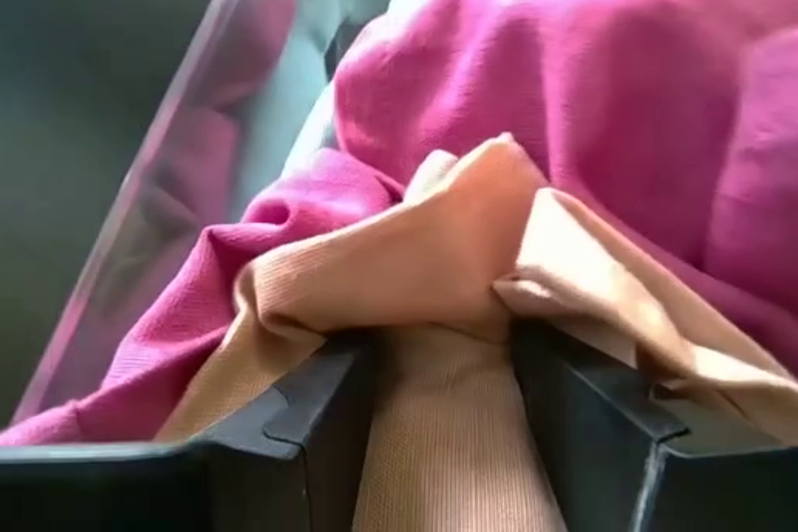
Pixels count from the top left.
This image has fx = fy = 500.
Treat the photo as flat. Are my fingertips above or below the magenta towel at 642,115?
Below

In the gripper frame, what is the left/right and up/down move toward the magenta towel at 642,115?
3.9 cm right; 4.6 cm up

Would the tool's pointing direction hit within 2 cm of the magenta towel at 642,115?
No

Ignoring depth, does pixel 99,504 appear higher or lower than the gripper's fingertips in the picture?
Lower

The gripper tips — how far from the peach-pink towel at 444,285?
2.2 cm

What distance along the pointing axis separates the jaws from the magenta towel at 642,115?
1.2 cm

